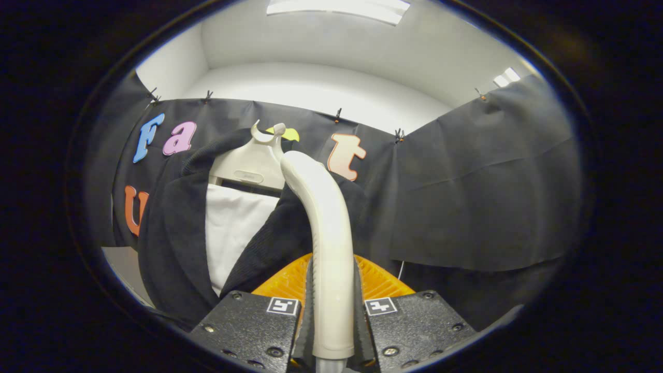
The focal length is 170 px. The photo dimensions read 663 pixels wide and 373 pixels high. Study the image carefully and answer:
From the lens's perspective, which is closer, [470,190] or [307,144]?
[470,190]

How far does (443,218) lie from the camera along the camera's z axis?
1.688ft

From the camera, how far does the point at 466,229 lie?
40.9cm

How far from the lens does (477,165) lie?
40.2 centimetres

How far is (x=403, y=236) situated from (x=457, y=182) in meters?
0.370

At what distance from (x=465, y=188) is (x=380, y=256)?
53.7cm

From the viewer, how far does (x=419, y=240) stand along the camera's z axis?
595mm

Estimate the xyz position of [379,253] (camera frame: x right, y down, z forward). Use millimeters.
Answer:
(214, 367, 752)

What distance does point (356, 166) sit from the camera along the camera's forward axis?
2.873 ft

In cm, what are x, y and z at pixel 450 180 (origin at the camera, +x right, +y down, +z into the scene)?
(43.2, -3.4, 52.3)

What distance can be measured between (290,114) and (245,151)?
648mm

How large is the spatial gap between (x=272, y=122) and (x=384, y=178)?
2.239 feet

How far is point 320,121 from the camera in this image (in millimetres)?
840

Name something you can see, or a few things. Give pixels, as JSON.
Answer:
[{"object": "hanger", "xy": [248, 166]}]

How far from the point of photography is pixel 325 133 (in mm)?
850

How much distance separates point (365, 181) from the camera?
88.6 centimetres

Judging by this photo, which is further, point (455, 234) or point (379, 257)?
point (379, 257)

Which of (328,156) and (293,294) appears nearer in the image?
(293,294)
